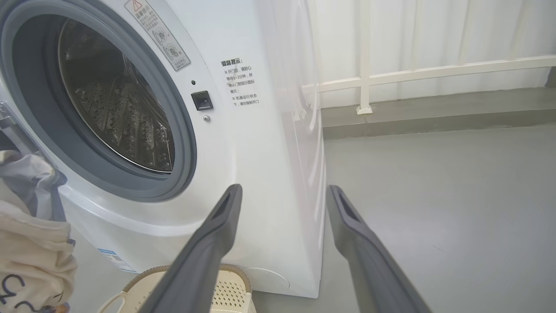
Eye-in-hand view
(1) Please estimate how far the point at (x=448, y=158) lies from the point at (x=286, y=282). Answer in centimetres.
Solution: 71.8 cm
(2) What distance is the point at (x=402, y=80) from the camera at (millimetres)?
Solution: 883 mm
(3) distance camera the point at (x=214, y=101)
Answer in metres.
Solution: 0.246 m
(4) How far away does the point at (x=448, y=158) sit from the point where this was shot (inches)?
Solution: 28.8 in
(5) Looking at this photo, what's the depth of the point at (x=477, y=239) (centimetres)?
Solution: 47.7 cm
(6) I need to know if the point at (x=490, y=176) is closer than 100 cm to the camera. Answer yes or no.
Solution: yes
